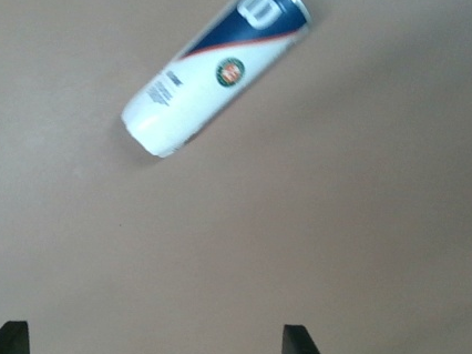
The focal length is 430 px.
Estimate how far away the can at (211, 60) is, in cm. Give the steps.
True span ~ 7.2 cm
Endpoints: (192, 41), (242, 92)
Span in the image = sqrt((242 - 192)**2 + (92 - 41)**2) = 71 px
Distance = focal length * true span / span in the image = 430 * 7.2 / 71 = 43.6 cm
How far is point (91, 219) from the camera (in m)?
0.55
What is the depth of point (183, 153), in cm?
52.0
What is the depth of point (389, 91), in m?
0.49
